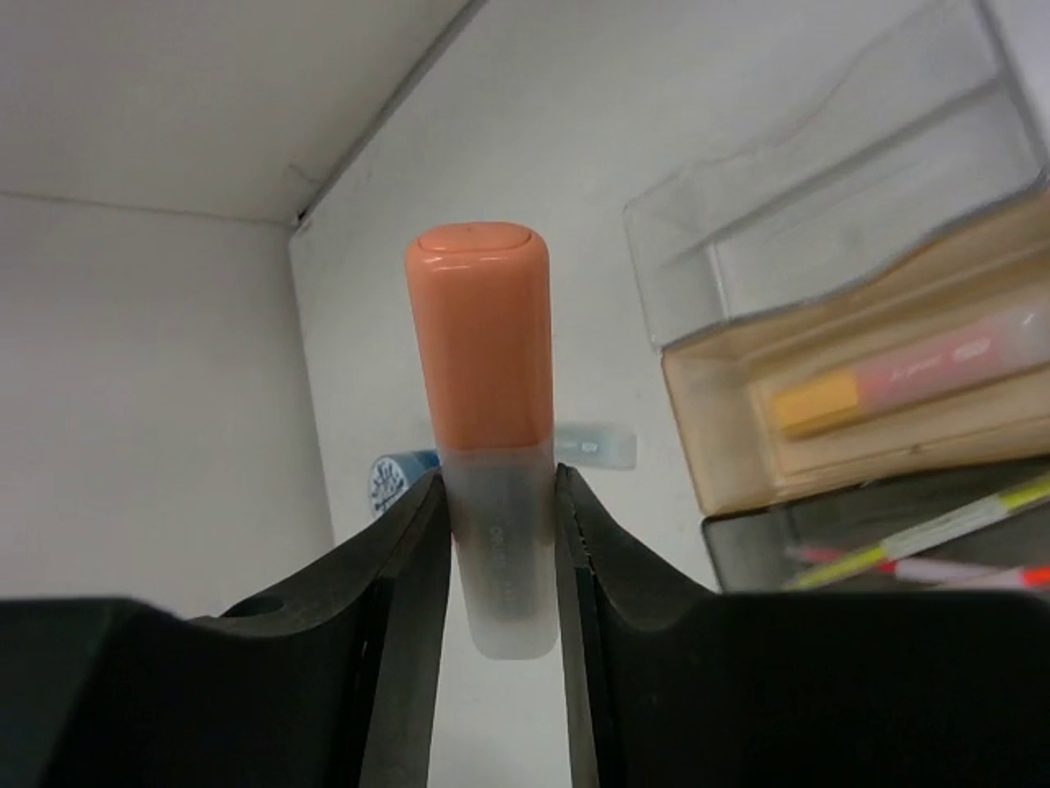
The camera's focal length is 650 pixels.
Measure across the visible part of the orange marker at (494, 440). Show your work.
Actual span: about 2.3 cm
Edges: (437, 442), (550, 439)
Span in pixels = sqrt((550 - 437)^2 + (442 - 439)^2) = 113 px
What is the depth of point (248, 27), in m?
0.52
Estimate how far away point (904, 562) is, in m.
0.28
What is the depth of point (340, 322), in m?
0.69
